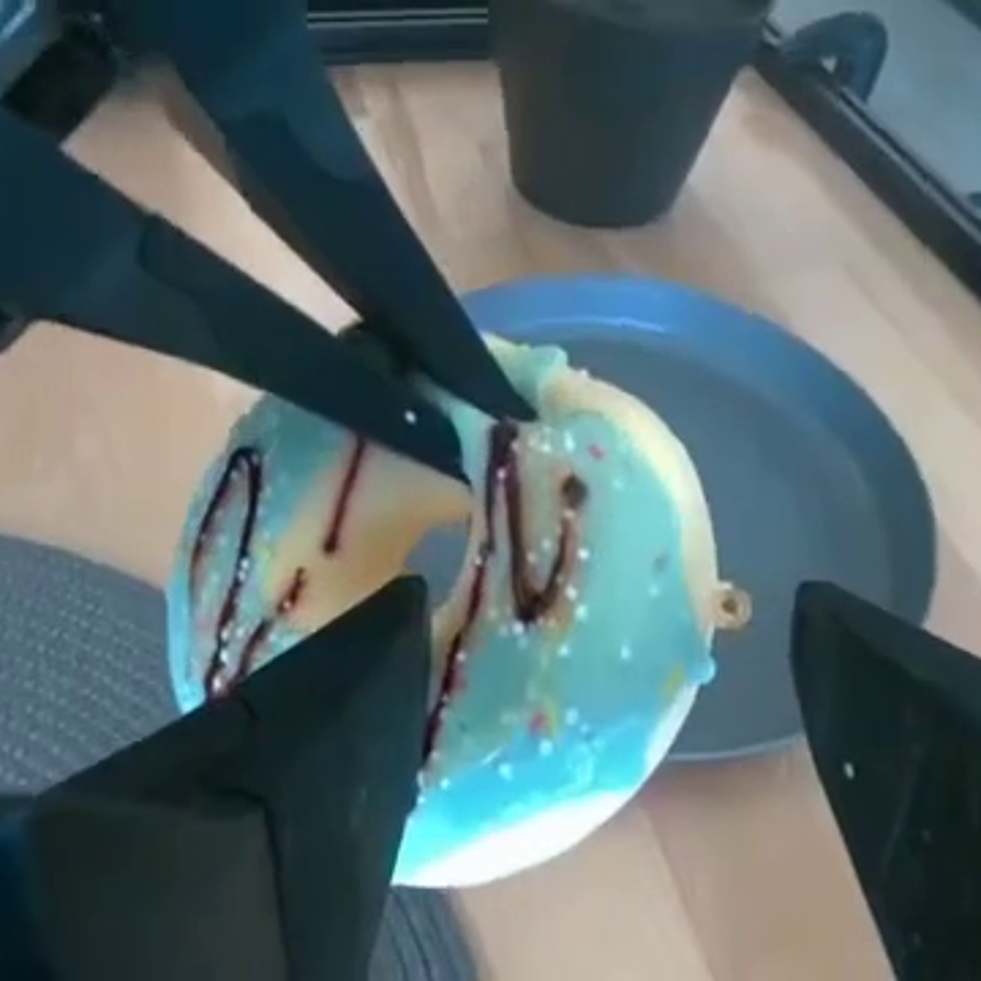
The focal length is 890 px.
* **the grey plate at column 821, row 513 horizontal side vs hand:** right
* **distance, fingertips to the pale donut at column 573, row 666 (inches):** 0.4
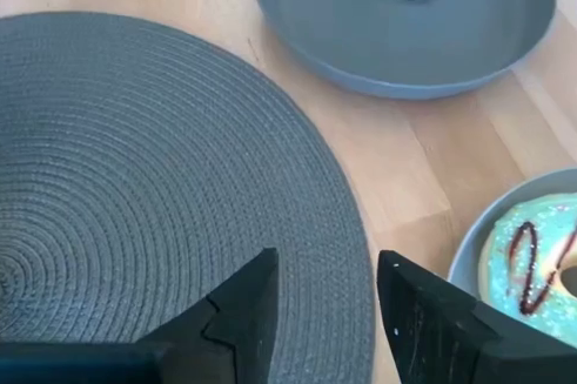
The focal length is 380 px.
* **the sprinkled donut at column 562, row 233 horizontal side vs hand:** right
